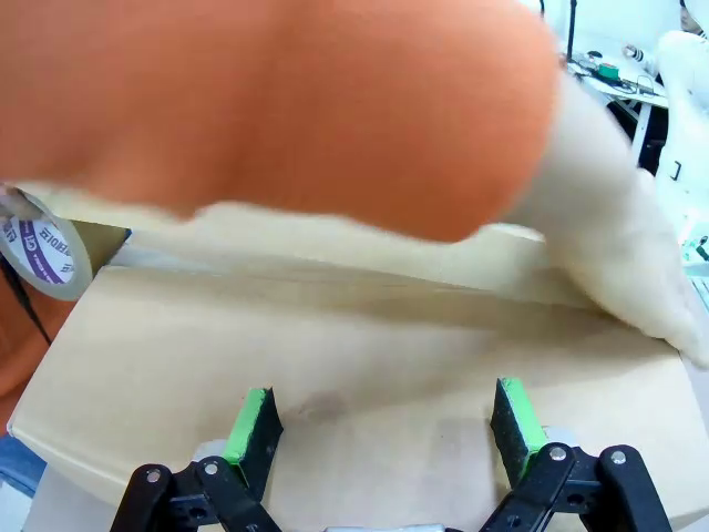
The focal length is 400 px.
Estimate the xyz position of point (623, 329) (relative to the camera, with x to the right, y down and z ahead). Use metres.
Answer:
(0.139, 0.030, 0.174)

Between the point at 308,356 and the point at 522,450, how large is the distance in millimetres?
97

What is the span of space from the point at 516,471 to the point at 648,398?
0.087m

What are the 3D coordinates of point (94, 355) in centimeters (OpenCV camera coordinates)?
(-13.1, 4.2, 17.1)

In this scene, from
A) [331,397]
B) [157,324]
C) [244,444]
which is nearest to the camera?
[244,444]

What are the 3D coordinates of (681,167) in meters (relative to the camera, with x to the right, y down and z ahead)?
(0.544, -0.173, 0.494)

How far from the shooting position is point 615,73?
50.81 inches

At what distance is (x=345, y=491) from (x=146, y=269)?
0.178 m

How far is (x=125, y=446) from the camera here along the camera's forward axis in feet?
0.443

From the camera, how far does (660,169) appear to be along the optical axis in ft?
1.795

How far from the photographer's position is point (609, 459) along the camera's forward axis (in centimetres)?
8.1

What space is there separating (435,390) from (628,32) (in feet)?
10.801

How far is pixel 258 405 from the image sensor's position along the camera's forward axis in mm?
123

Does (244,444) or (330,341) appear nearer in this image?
(244,444)

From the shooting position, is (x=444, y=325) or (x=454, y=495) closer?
(x=454, y=495)

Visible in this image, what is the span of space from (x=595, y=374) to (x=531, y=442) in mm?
76

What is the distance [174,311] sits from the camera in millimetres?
192

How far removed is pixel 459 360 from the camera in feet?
0.535

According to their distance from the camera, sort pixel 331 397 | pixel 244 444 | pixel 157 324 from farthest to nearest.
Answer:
pixel 157 324
pixel 331 397
pixel 244 444

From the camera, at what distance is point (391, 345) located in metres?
0.171

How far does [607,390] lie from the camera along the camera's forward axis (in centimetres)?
14.3

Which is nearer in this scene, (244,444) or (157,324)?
(244,444)

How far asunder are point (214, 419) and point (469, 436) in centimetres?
9.8
